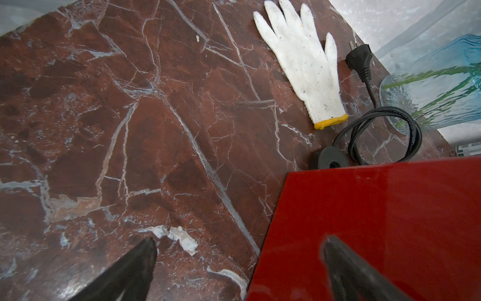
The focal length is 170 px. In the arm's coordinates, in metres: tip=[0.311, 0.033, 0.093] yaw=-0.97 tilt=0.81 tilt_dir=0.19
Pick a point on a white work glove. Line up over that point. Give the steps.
White work glove: pixel (309, 67)
Where the gripper would land: (207, 224)
Error right in the picture ≈ 0.147 m
Error up in the picture ≈ 0.207 m
Picture right, in the arm's axes = (cos(yaw), sin(yaw)) = (cos(-0.97), sin(-0.97)) = (0.565, -0.825)
Picture up, in the arm's axes = (-sin(yaw), cos(yaw)) = (0.825, 0.565)
Move = error right × picture right + error up × picture up = 0.147 × (0.565, -0.825) + 0.207 × (0.825, 0.565) = (0.254, -0.004) m
Target = tip + move = (0.311, 0.033) + (0.254, -0.004) = (0.565, 0.029) m
Length of the move = √(0.254² + (-0.004)²) = 0.254 m
Already lined up (within 0.02 m)? 0.254 ≥ 0.02, so no
